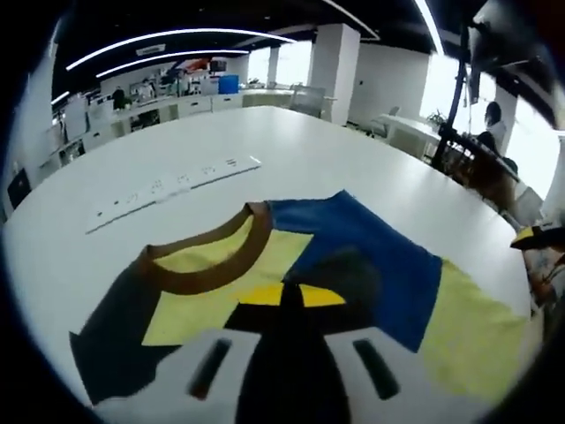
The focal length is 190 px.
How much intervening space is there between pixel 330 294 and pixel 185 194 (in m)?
0.212

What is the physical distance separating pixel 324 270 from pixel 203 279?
0.320 ft

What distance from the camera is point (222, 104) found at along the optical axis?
6.110 ft

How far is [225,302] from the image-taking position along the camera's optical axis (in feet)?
0.383

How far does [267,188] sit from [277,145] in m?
0.174

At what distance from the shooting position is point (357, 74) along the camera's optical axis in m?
3.985

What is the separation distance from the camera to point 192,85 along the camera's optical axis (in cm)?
416.5

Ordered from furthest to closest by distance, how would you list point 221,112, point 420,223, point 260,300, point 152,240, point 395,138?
point 395,138
point 221,112
point 420,223
point 152,240
point 260,300

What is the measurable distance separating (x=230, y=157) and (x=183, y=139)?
0.205 m

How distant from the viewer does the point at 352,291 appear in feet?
0.425

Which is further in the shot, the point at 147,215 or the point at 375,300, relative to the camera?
the point at 147,215

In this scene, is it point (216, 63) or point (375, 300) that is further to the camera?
point (216, 63)

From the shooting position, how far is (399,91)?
3.374 metres

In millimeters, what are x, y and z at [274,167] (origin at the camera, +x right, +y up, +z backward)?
(-24, 64, -296)

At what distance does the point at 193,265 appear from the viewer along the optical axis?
134 millimetres

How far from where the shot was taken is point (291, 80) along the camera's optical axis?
191.91 inches

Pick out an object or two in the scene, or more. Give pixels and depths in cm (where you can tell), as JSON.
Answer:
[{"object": "dark grey sleeve", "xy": [115, 340]}, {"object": "brown collar", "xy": [207, 265], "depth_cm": 13.7}, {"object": "long white strip", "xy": [168, 189], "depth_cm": 22.3}, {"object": "seated person", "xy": [490, 132]}]

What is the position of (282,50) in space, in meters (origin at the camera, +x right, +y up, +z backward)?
(-0.264, 5.275, -4.643)
